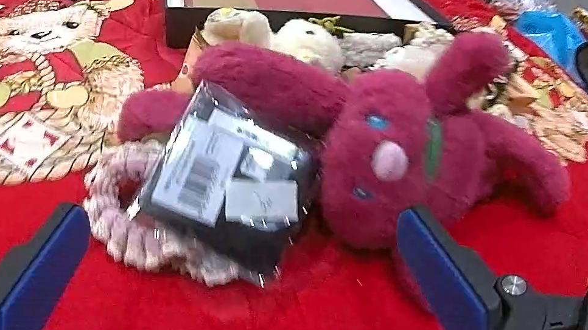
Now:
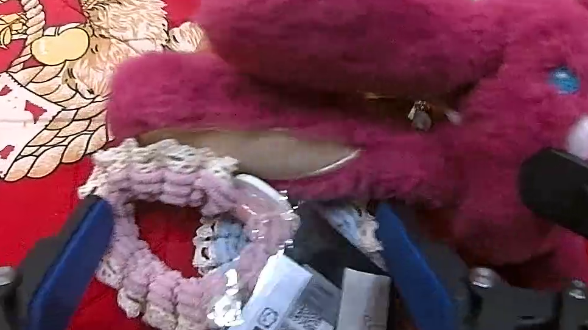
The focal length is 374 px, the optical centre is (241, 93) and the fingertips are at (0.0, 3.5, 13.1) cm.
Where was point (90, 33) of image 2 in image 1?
[89, 89]
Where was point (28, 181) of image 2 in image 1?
[47, 182]
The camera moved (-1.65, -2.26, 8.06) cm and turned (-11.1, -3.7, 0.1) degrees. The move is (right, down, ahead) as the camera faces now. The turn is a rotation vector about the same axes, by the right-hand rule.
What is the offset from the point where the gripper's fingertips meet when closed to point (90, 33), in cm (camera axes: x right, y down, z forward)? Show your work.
Match in image 1: (89, 89)
Lens distortion: too large to triangulate
Depth ≈ 18.9 cm
Right of the camera ≈ -8.2 cm
Down from the camera ≈ -3.3 cm
From the fingertips = (right, down, depth) - fingertips = (-8.2, -3.3, 18.9) - (0.0, 3.5, 13.1) = (-8.2, -6.8, 5.8) cm
Between the fingers? no
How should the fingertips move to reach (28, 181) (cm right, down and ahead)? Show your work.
Match in image 1: (47, 182)
Lens distortion: significant, but it mostly cancels in the depth
Without the rotation = (47, 182) rotated by (11.1, 3.7, -0.1) degrees = (81, 107)
Parallax in y = 107 - 181 = -74 px
Pixels from centre = 107 - 93 = 14 px
Depth = (focal length * move down - pixels from centre * move ahead) / parallax = (374 * (-2.26) - 14 * 8.06) / (-74) = (-845.24 - 112.84) / (-74) = -958.08 / (-74) = 12.9 cm
Right of the camera ≈ -8.5 cm
Down from the camera ≈ 3.5 cm
From the fingertips = (right, down, depth) - fingertips = (-8.5, 3.5, 12.9) - (0.0, 3.5, 13.1) = (-8.5, 0.0, -0.2) cm
Between the fingers? no
